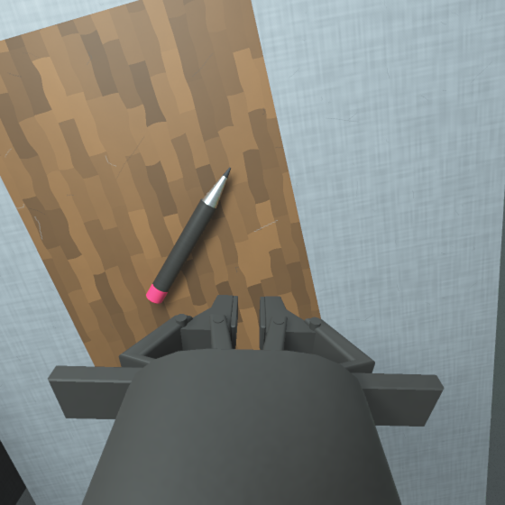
[INFO] jaw tips to the marker @ (187, 242) forward along the approach axis: 13.5 cm.
[INFO] point (285, 41) offset from fingertips: Right: 2.7 cm, up: 11.6 cm and forward: 19.4 cm.
[INFO] approach-axis distance from the jaw tips to point (330, 96): 18.7 cm.
[INFO] gripper approach offset of point (276, 11): 19.9 cm.
[INFO] the marker @ (187, 242) left or right of hand: Left.
[INFO] end effector line-up move for point (330, 96): Right: 6.8 cm and up: 7.6 cm.
[INFO] point (276, 11) left-right offset from the gripper axis: Right: 1.9 cm.
[INFO] Cam view up-or-down from the gripper's centerline for point (276, 11): Up.
